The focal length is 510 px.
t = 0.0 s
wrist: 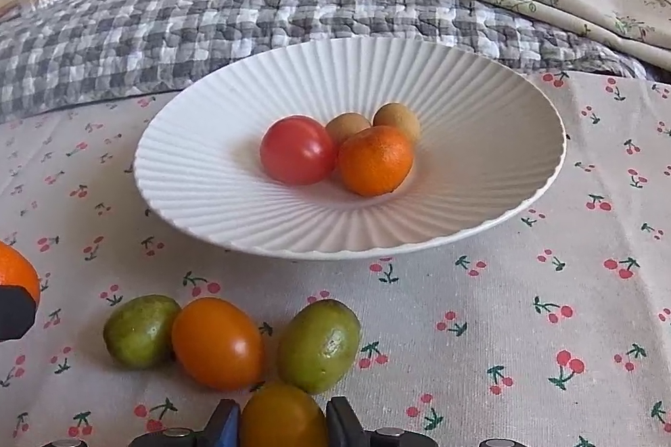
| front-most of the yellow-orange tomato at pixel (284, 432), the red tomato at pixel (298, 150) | the yellow-orange tomato |
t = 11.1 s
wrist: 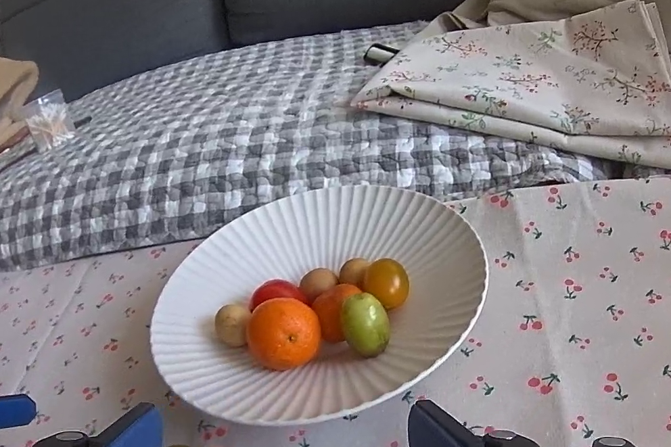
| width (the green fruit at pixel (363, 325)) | 3 cm |
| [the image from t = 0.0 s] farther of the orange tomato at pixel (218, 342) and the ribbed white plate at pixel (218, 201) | the ribbed white plate |
